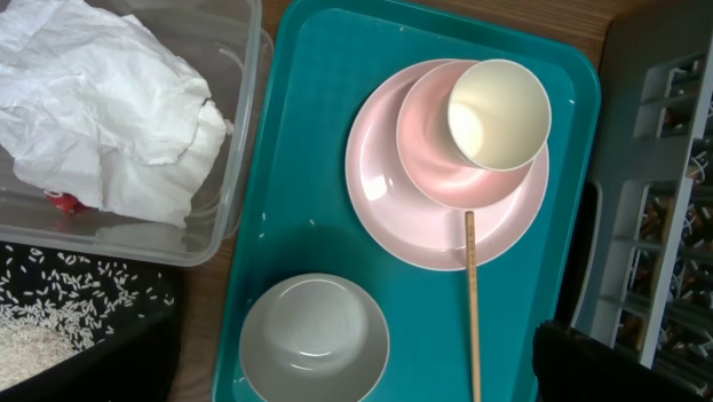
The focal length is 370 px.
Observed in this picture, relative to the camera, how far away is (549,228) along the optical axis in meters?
0.363

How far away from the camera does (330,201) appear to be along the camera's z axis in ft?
1.110

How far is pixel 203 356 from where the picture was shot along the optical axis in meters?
0.337

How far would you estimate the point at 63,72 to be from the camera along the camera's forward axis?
0.853 ft

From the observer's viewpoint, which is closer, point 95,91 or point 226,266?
point 95,91

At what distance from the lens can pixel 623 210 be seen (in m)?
0.313

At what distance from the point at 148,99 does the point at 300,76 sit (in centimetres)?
12.4

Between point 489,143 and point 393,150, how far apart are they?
0.270 ft

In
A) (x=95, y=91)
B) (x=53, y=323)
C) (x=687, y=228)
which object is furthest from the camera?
(x=687, y=228)

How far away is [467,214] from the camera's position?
0.316 m

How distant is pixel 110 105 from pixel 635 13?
0.456m

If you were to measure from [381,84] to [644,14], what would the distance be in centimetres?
24.2

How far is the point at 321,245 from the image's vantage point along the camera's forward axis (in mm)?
340

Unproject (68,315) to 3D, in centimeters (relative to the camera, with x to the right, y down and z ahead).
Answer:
(-25.0, 9.9, 31.9)

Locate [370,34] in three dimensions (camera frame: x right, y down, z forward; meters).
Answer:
(0.012, -0.150, 0.336)

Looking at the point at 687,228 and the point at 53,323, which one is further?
the point at 687,228

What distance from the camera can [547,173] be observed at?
33.9 centimetres

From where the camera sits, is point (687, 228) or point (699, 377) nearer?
point (699, 377)

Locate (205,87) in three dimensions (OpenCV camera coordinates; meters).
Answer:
(-0.119, -0.090, 0.294)

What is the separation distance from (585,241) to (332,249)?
235 mm

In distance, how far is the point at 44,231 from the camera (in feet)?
0.751

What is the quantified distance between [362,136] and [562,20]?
0.232 meters

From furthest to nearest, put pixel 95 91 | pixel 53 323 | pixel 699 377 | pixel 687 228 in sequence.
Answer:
pixel 687 228, pixel 699 377, pixel 53 323, pixel 95 91
